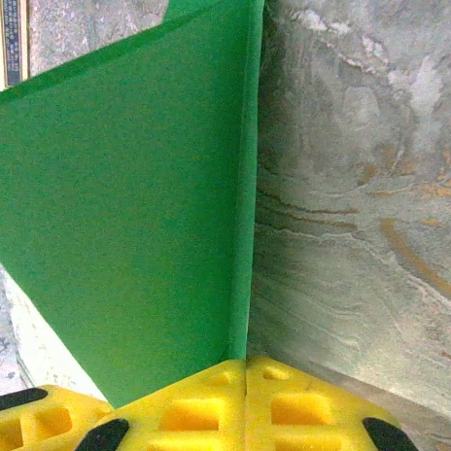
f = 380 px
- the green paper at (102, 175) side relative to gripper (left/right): Left.
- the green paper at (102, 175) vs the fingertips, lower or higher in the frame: Higher.
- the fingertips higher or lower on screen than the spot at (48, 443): Higher.
